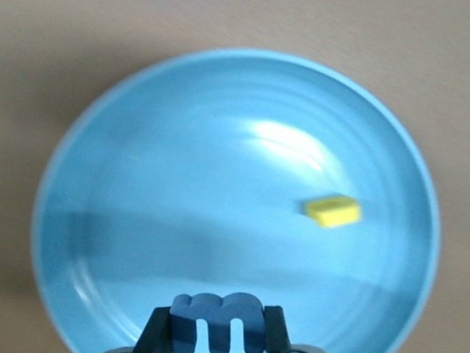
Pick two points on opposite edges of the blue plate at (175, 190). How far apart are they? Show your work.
Real span ≈ 19.0 cm
Opposite edges: (35, 206), (437, 210)
Span in pixels = √((437 - 35)² + (210 - 206)²) = 402 px
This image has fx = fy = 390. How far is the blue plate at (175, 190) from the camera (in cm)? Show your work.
Depth = focal length · real span / span in pixels = 390 · 19.0 / 402 = 18.4 cm
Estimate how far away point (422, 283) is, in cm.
20.0
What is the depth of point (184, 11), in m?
0.184
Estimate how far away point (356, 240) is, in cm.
21.1
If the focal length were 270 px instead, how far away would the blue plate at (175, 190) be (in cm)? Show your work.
Depth = focal length · real span / span in pixels = 270 · 19.0 / 402 = 12.8 cm
